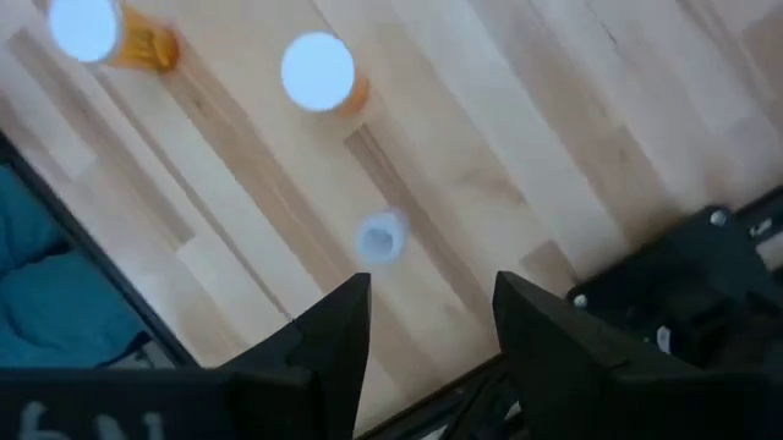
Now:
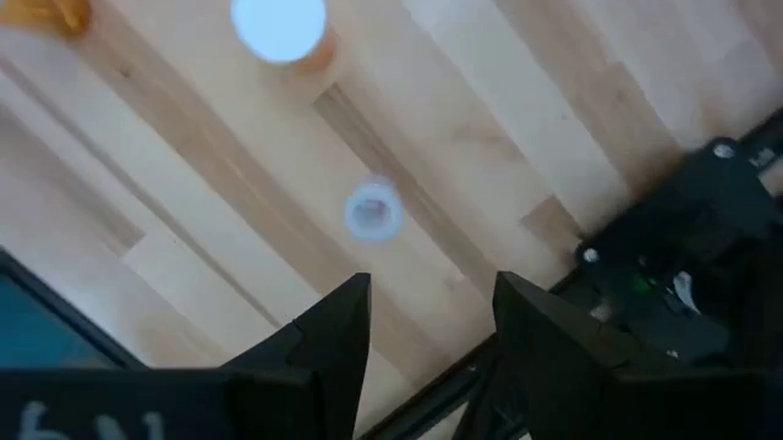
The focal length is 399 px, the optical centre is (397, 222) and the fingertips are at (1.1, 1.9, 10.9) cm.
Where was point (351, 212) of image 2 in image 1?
[362, 236]
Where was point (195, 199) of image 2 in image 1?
[238, 210]
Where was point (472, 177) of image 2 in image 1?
[478, 216]
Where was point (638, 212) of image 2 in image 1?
[637, 262]
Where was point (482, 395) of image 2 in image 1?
[467, 417]
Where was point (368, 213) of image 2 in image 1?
[378, 238]
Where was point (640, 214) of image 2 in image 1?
[639, 265]
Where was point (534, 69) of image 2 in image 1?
[542, 125]
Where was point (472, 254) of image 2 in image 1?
[472, 286]
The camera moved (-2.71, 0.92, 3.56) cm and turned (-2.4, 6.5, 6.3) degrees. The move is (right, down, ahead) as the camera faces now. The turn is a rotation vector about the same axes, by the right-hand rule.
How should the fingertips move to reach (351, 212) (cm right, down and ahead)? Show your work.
In image 1: (362, 236)
Lens distortion: small
Corrected for the turn = (362, 236) rotated by (2.4, -6.5, -6.3) degrees = (317, 226)
Parallax in x = 317 − 351 = -34 px
Pixels from centre = 317 − 397 = -80 px
Depth = (focal length × move right − pixels from centre × move ahead) ÷ parallax = (399 × (-2.71) − (-80) × 3.56) ÷ (-34) = (-1081.29 − (-284.8)) ÷ (-34) = -796.49 ÷ (-34) = 23.4 cm
Right of the camera = (x − centre x) × depth ÷ focal length = (351 − 397) × 23.4 ÷ 399 = -2.7 cm
Down from the camera = (y − centre y) × depth ÷ focal length = (212 − 222) × 23.4 ÷ 399 = -0.6 cm
From the fingertips = (right, down, depth) − fingertips = (-2.7, -0.6, 23.4) − (1.1, 1.9, 10.9) = (-3.8, -2.5, 12.5) cm
If I closed now, would that point be between the fingertips? no
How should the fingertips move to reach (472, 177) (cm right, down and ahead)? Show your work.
In image 1: (478, 216)
Lens distortion: small
Corrected for the turn = (478, 216) rotated by (2.4, -6.5, -6.3) degrees = (430, 193)
Parallax in x = 430 − 472 = -42 px
Pixels from centre = 430 − 397 = 33 px
Depth = (focal length × move right − pixels from centre × move ahead) ÷ parallax = (399 × (-2.71) − 33 × 3.56) ÷ (-42) = (-1081.29 − 117.48) ÷ (-42) = -1198.77 ÷ (-42) = 28.5 cm
Right of the camera = (x − centre x) × depth ÷ focal length = (472 − 397) × 28.5 ÷ 399 = 5.4 cm
Down from the camera = (y − centre y) × depth ÷ focal length = (177 − 222) × 28.5 ÷ 399 = -3.2 cm
From the fingertips = (right, down, depth) − fingertips = (5.4, -3.2, 28.5) − (1.1, 1.9, 10.9) = (4.3, -5.1, 17.6) cm
If I closed now, would that point be between the fingertips? no
